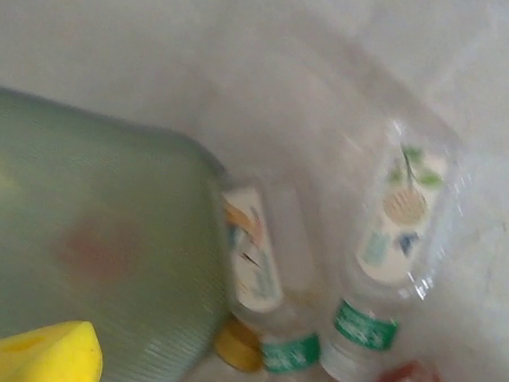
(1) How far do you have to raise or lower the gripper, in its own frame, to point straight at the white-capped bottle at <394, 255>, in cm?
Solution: Shift 7.8 cm down.
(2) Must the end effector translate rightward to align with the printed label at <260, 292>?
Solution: No.
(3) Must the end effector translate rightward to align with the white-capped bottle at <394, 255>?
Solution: Yes.
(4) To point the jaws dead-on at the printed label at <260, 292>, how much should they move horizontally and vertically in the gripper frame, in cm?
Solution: It's 3.4 cm left and 11.8 cm down.
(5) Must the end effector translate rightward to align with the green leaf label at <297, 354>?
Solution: No.
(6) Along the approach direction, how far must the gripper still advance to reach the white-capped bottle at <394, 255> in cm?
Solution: It's 13.6 cm.
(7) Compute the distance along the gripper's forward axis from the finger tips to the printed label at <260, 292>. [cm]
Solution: Roughly 15.1 cm.
